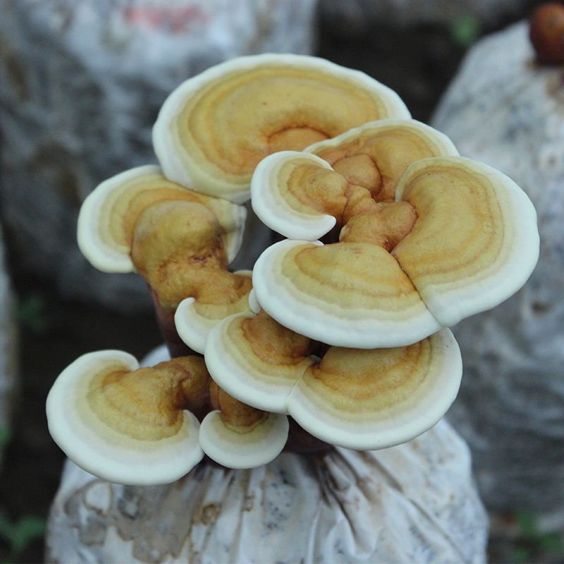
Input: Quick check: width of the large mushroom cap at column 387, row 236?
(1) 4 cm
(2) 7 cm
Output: 2
